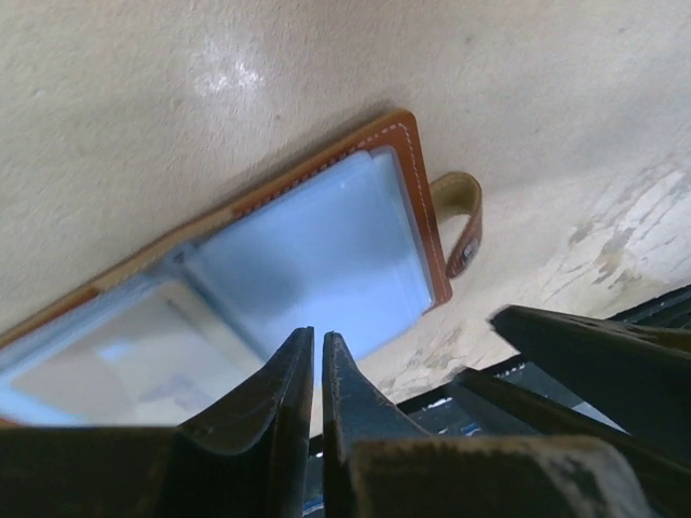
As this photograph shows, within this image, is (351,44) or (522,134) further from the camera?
(522,134)

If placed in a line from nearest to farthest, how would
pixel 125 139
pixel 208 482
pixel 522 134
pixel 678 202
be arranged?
1. pixel 208 482
2. pixel 125 139
3. pixel 522 134
4. pixel 678 202

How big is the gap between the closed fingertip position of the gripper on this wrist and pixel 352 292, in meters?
0.03

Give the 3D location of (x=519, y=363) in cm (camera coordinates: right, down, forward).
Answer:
(12.2, 7.3, 32.2)

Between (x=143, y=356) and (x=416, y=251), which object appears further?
(x=416, y=251)

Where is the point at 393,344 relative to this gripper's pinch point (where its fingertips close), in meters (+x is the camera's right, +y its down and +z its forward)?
(0.032, 0.017, 0.081)

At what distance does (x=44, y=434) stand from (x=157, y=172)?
9.6cm

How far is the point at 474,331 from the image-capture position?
262 millimetres

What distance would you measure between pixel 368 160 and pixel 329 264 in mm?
38

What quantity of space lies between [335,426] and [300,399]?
0.099ft

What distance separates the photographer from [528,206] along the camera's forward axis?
20.6 centimetres

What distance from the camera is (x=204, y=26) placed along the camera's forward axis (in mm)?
102

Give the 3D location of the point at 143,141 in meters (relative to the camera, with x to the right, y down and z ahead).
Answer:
(-0.049, -0.028, 0.111)

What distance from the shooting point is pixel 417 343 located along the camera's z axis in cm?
24.0

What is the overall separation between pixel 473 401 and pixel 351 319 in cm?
6.1

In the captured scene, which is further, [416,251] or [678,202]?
[678,202]

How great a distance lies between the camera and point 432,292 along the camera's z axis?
19.2 centimetres

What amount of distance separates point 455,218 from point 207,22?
11.7cm

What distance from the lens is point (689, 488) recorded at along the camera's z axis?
92 millimetres

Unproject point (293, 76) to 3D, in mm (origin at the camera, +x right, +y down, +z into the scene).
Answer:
(-13, -47, 118)

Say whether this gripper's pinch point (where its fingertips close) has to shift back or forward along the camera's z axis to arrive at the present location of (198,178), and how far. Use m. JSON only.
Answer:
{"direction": "back", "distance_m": 0.024}

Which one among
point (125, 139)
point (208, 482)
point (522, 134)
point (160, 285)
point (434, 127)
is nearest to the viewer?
point (208, 482)

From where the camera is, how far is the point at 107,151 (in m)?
0.11

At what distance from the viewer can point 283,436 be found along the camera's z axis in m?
0.07

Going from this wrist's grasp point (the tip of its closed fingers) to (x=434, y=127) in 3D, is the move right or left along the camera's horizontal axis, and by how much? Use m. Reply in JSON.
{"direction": "right", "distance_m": 0.038}

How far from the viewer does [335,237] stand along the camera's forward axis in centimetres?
14.4

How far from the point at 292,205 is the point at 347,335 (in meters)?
0.07
